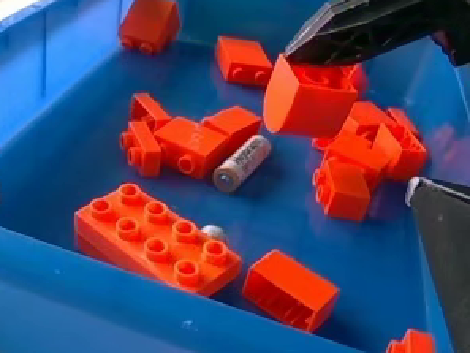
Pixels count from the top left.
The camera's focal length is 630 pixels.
Question: How far from the camera would you say the hollow orange toy brick is? Answer in a sentence.
Answer: Along the camera's viewing axis, the hollow orange toy brick is 28.9 cm out.

Question: Do you know how wide the hollow orange toy brick is? Answer in a sentence.
Answer: In reality, the hollow orange toy brick is 3.3 cm wide.

